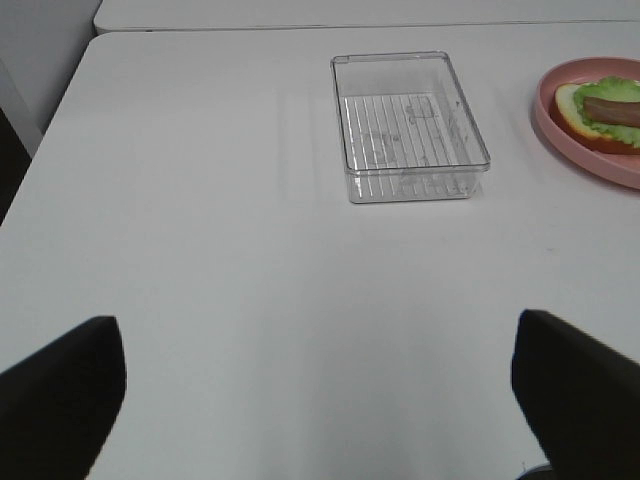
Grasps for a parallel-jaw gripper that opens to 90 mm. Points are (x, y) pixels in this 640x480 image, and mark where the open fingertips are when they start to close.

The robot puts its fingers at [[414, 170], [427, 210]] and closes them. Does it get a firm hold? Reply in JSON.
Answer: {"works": true}

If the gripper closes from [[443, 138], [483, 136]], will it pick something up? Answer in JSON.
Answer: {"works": true}

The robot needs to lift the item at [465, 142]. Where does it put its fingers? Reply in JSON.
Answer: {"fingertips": [[432, 113], [473, 111]]}

